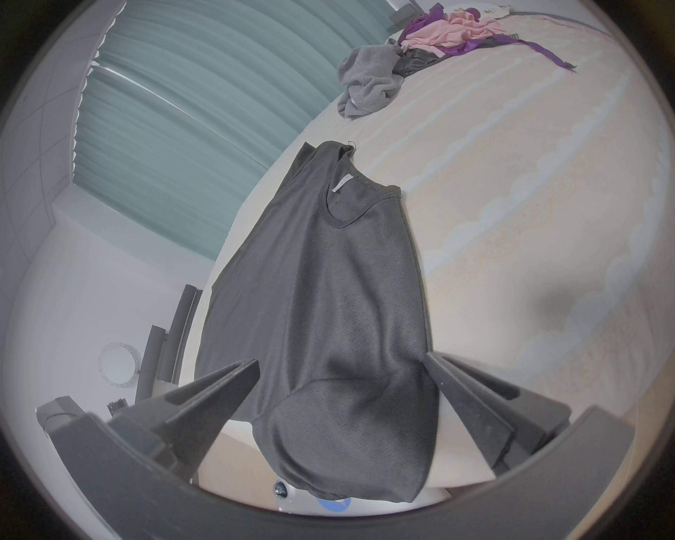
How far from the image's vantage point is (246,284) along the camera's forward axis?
1.035ft

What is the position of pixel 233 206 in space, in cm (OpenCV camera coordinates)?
(-114.0, -69.4, 177.3)

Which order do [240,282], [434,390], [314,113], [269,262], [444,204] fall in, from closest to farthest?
[434,390]
[444,204]
[269,262]
[240,282]
[314,113]

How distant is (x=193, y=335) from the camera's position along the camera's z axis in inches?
25.03

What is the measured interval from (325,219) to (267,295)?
0.415 feet

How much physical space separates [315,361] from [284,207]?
0.301m

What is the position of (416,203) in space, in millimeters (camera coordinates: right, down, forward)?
(64, -53, 135)

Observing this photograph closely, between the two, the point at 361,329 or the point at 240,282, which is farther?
the point at 240,282

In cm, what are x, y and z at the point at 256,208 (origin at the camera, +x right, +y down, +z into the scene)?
(-31.6, -23.8, 65.1)

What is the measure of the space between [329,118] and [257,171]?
1.229 m

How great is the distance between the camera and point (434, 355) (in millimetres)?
80

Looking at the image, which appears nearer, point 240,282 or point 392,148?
point 392,148

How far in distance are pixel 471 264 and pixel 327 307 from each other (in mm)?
106

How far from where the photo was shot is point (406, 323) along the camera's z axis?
0.309ft

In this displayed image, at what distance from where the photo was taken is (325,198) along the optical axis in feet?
0.771

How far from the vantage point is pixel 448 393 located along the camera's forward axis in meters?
0.062

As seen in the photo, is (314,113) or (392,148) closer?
(392,148)

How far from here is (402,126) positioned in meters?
0.198

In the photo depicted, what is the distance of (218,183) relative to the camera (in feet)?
5.022

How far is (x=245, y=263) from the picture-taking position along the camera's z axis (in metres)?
0.387

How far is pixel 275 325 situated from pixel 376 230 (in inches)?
5.70

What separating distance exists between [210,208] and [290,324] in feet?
7.338

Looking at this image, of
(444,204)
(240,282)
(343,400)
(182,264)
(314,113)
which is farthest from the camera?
(182,264)
